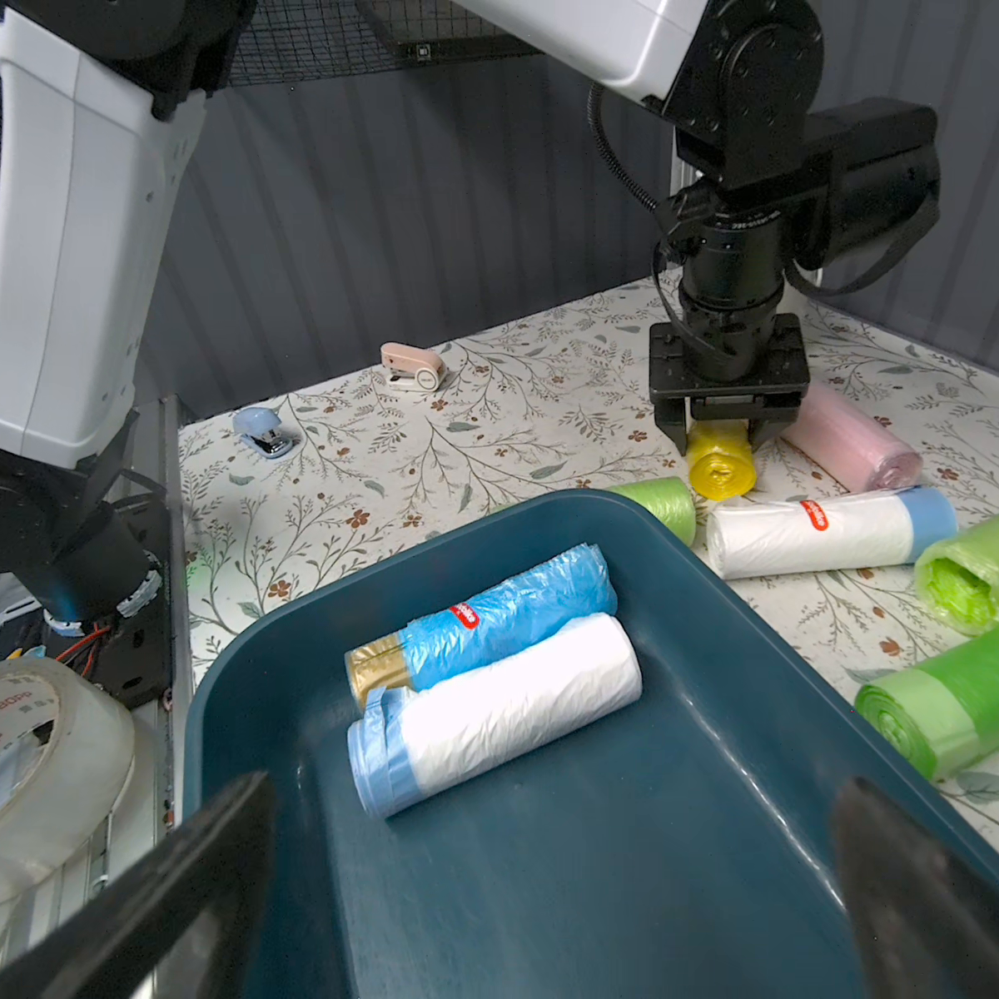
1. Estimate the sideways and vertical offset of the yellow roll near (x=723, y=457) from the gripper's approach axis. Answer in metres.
Right by 0.118 metres, down by 0.075 metres
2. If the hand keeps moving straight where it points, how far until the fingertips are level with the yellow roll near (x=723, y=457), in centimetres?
Roughly 31.7 centimetres
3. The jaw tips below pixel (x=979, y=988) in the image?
No
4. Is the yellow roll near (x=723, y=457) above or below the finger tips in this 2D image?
Above
